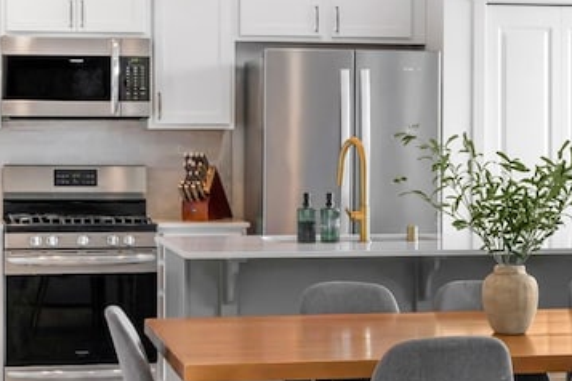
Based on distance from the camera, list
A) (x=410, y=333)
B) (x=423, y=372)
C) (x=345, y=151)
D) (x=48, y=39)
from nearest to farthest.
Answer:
(x=423, y=372) → (x=410, y=333) → (x=345, y=151) → (x=48, y=39)

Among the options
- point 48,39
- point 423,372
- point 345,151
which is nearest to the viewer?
point 423,372

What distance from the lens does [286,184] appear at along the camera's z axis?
20.6ft

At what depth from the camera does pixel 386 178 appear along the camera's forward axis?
6.38 meters

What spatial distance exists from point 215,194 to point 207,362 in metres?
3.64

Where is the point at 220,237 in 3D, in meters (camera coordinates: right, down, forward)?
(-0.26, 0.19, 5.41)

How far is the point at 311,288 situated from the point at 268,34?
263cm

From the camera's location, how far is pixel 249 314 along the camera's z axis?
5030mm

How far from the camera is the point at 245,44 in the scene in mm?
6828

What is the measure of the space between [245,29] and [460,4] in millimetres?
1041

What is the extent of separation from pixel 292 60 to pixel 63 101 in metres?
1.12

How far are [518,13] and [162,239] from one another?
2289 mm

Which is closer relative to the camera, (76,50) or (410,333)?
(410,333)

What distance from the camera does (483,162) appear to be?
261 inches

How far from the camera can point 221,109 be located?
6584 mm

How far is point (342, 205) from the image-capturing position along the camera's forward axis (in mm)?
6251

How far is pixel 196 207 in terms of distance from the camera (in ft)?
21.9

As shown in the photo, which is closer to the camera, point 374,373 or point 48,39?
point 374,373

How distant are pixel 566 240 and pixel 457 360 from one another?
2.39 metres

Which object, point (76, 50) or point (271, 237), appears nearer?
point (271, 237)

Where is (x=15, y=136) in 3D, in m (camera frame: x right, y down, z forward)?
(-1.33, -0.27, 6.79)

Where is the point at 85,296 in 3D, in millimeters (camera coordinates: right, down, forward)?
(-912, 486, 6280)

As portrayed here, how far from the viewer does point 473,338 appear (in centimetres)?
306
